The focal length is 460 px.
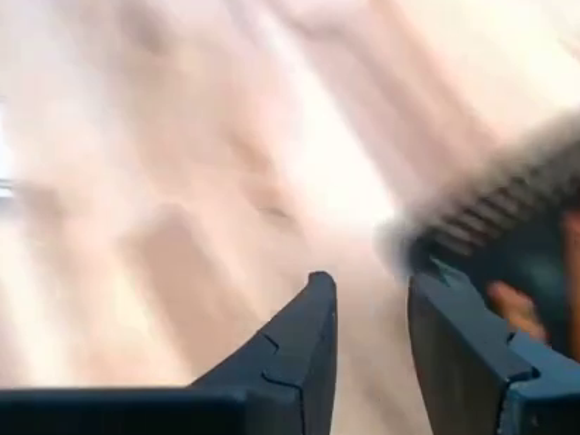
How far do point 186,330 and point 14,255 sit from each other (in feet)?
0.387

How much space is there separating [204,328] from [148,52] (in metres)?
0.159

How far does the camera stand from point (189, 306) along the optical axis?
0.776ft

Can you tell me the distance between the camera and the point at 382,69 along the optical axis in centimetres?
22.3

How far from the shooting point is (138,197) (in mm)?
256

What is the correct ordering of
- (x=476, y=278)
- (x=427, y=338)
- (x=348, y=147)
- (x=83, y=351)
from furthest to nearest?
1. (x=83, y=351)
2. (x=348, y=147)
3. (x=476, y=278)
4. (x=427, y=338)

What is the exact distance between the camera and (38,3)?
0.987 feet

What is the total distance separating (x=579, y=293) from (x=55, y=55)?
31.2 cm

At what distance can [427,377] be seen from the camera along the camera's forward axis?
8.7 centimetres

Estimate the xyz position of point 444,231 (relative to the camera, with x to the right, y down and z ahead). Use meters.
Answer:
(0.056, 0.005, 0.161)

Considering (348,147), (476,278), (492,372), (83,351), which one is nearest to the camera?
(492,372)

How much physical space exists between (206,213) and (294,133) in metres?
0.062

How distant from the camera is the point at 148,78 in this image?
26.6 cm

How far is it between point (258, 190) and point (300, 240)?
0.034 m

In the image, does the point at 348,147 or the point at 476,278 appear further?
the point at 348,147

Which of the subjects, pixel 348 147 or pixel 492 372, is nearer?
pixel 492 372

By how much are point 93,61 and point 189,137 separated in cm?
8.4

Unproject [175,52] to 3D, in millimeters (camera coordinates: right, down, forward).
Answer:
(-64, -93, 263)

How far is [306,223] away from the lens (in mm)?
223

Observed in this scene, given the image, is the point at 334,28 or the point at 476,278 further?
the point at 334,28

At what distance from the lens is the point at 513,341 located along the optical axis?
68mm

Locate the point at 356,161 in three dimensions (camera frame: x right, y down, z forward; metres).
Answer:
(0.033, -0.027, 0.220)

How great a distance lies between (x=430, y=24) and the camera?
0.218 metres
